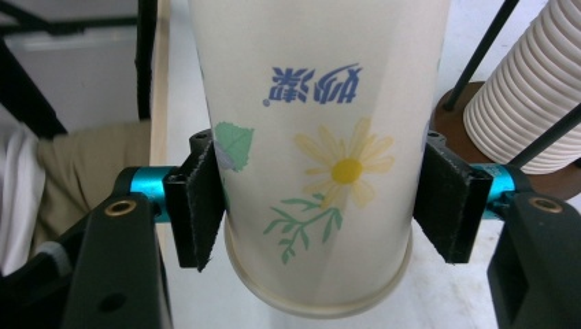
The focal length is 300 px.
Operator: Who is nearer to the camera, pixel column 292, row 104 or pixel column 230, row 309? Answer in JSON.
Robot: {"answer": "pixel column 292, row 104"}
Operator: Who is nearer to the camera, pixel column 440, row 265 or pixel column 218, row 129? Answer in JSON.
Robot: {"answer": "pixel column 218, row 129"}
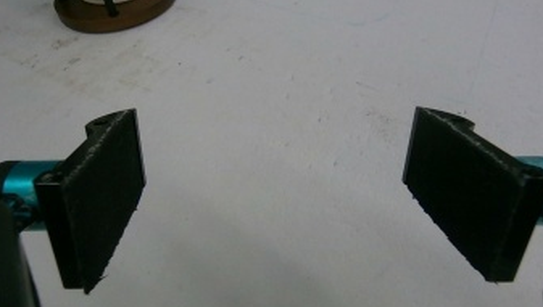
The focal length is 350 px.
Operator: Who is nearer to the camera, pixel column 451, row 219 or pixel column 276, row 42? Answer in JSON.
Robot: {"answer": "pixel column 451, row 219"}
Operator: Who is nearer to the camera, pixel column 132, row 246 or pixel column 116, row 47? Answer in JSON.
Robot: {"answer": "pixel column 132, row 246"}
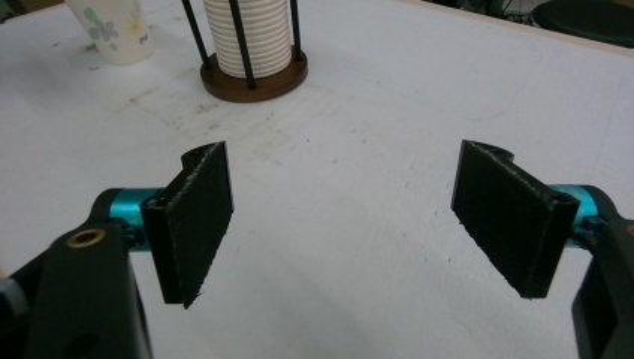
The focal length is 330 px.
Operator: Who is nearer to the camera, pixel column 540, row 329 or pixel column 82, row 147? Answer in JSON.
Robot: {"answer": "pixel column 540, row 329"}
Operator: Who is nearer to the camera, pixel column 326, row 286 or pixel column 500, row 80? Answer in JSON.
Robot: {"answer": "pixel column 326, row 286"}
